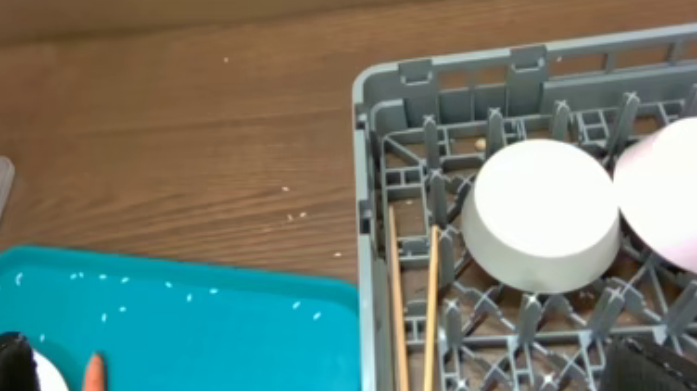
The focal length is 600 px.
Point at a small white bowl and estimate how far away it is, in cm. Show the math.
Location: (538, 208)
Edges: (462, 215), (618, 215)
Apparent size = 618 - 462 = 156 px
Physical size ≈ 10.8 cm
Distance from the camera = focal length × physical size / apparent size = 600 × 10.8 / 156 = 41.5 cm
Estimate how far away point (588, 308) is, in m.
0.462
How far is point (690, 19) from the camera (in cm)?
61.9
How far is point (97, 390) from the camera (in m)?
0.498
